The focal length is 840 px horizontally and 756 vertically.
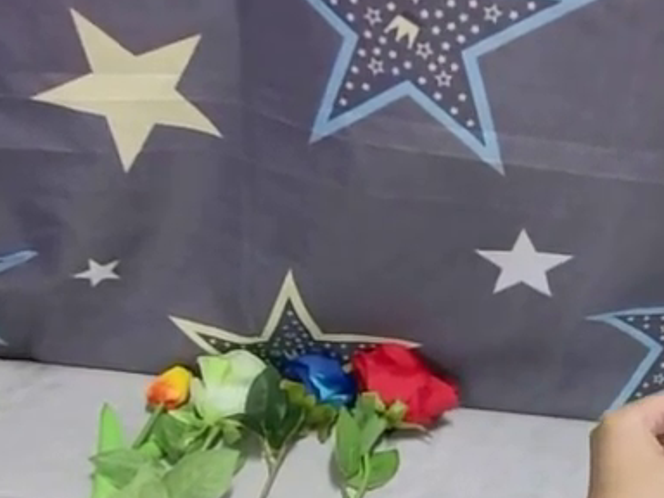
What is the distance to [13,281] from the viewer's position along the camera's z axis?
689 mm

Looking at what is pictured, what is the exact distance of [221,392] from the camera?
2.105 ft

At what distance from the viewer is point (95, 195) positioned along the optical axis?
0.636m

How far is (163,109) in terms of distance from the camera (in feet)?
1.932

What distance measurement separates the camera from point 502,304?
606 millimetres

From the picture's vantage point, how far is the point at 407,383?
24.84 inches

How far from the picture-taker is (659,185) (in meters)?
0.489

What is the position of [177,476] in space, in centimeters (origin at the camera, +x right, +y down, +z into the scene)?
(-10.4, 17.3, 57.9)

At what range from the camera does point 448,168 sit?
527mm

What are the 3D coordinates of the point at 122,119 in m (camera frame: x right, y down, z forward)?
(-0.133, -0.091, 0.592)

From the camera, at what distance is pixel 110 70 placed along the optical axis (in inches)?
22.60

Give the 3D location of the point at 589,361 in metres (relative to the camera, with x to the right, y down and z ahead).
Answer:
(0.203, 0.097, 0.631)
